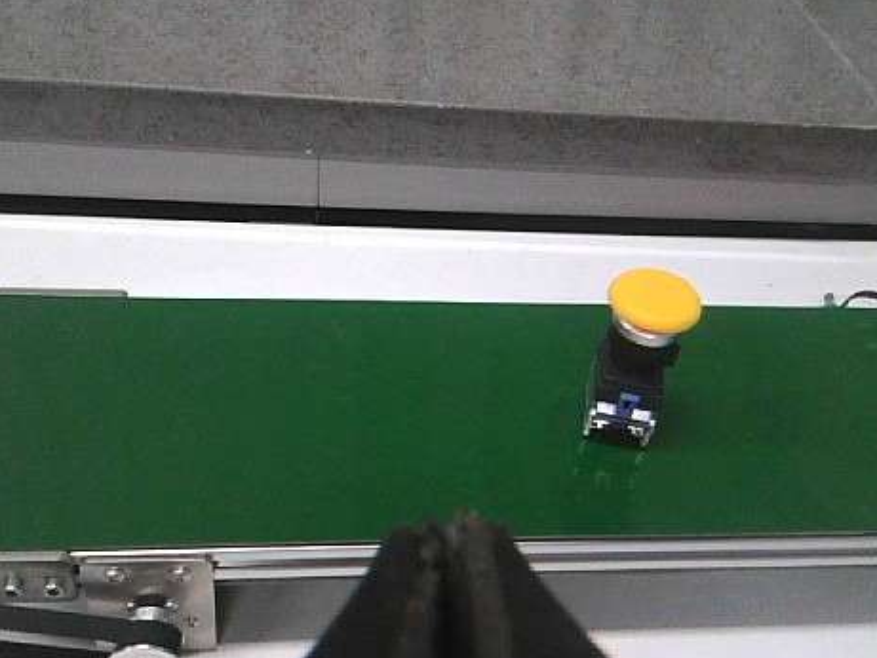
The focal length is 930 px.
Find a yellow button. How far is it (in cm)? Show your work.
Pixel: (655, 301)
Opposite edges: (609, 301), (699, 301)
Apparent span = 699 − 609 = 90 px
Actual span ≈ 3.7 cm
Depth = focal length × actual span ÷ apparent span = 930 × 3.7 ÷ 90 = 38.2 cm
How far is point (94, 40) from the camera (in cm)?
58.6
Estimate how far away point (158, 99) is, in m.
0.560
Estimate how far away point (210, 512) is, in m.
0.373
